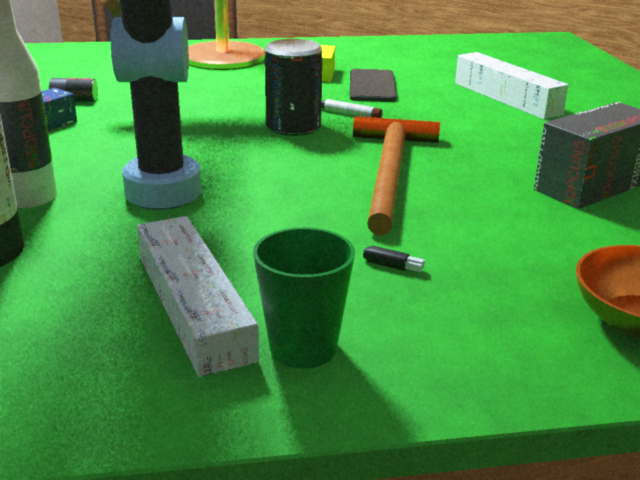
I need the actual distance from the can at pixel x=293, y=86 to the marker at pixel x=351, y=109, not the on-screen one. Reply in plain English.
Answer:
Straight-line distance, the can at pixel x=293, y=86 to the marker at pixel x=351, y=109: 12.5 cm.
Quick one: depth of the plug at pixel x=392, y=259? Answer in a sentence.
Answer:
From the lens, the plug at pixel x=392, y=259 is about 71.8 cm away.
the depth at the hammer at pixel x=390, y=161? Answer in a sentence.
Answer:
The z-distance from the camera to the hammer at pixel x=390, y=161 is 88.5 cm.
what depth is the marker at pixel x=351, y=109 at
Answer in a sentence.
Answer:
From the look of it, the marker at pixel x=351, y=109 is 108.5 cm from the camera.
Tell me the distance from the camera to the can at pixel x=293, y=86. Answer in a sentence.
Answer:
The depth of the can at pixel x=293, y=86 is 98.7 cm.
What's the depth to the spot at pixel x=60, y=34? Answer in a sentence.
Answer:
The picture puts the spot at pixel x=60, y=34 at a depth of 430.5 cm.
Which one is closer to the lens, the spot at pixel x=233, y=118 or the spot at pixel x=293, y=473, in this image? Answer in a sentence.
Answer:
Of the spot at pixel x=293, y=473 and the spot at pixel x=233, y=118, the one nearer the lens is the spot at pixel x=293, y=473.
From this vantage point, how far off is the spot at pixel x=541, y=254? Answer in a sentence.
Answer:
In camera coordinates, the spot at pixel x=541, y=254 has a depth of 75.3 cm.
